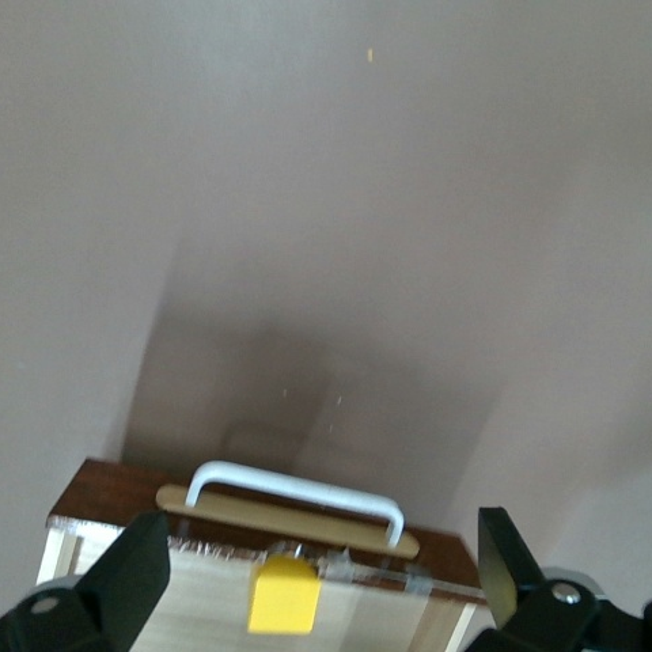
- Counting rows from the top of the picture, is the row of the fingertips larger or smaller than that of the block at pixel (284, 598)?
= Smaller.
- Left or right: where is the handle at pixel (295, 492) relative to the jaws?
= left
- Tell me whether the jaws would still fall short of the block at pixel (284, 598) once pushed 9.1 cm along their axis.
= Yep.
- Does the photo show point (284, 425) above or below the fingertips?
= Above.
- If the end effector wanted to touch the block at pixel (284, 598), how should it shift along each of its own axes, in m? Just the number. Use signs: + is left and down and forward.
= [0.042, 0.163, 0.203]
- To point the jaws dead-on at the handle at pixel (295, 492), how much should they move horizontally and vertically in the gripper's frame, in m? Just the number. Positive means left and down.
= [0.034, 0.085]
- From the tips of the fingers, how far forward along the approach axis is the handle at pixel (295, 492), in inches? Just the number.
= 8.3
